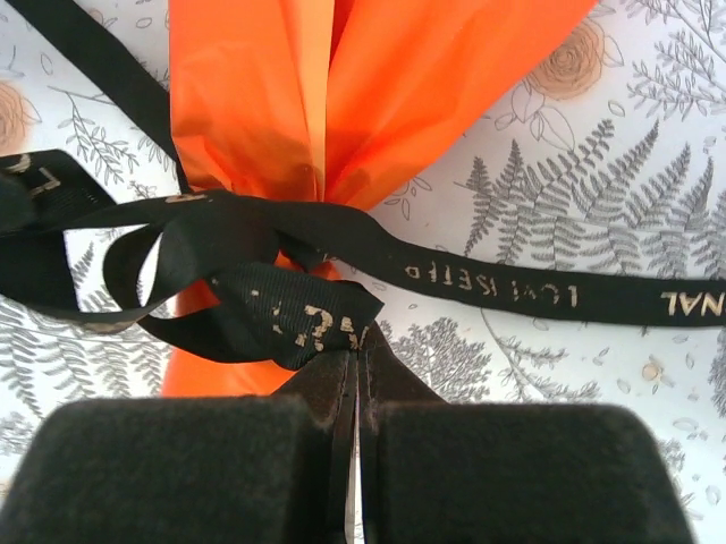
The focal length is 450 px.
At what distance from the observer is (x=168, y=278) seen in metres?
0.125

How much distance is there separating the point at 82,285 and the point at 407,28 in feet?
0.668

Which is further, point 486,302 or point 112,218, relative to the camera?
point 486,302

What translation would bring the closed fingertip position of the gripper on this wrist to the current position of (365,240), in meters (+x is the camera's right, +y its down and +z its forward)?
(0.002, -0.031, 0.038)

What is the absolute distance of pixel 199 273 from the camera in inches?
4.73

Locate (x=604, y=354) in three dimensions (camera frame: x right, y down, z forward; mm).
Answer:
(118, 42, 219)

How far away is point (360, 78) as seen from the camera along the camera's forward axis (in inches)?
6.40

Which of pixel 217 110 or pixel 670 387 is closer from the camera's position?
pixel 217 110

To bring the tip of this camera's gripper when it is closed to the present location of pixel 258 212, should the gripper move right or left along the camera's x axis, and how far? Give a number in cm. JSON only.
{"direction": "left", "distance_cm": 3.4}

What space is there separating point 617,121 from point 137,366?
0.271 metres

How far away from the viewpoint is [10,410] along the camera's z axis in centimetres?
24.1

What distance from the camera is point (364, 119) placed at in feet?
0.558

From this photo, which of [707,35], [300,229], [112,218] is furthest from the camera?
[707,35]

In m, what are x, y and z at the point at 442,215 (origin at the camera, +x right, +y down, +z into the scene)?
(0.038, -0.027, 0.219)

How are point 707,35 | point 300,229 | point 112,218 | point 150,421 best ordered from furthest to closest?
point 707,35
point 300,229
point 112,218
point 150,421

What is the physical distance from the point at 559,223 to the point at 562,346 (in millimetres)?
61

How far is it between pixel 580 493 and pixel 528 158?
0.208m

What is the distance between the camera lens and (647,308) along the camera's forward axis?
21.6 cm

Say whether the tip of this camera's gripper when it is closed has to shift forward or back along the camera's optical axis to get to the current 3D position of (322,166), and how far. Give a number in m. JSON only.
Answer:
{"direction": "forward", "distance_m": 0.020}

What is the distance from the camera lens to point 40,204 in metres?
0.129

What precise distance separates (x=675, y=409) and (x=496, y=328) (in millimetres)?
98

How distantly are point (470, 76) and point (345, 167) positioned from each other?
0.058 metres

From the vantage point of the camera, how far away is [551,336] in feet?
0.723

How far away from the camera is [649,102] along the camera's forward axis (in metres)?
0.210

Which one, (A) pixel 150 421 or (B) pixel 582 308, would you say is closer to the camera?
(A) pixel 150 421

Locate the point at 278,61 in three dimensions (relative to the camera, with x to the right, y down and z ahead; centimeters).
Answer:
(-3.2, -7.6, 16.1)

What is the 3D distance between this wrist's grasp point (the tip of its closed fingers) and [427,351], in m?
0.085
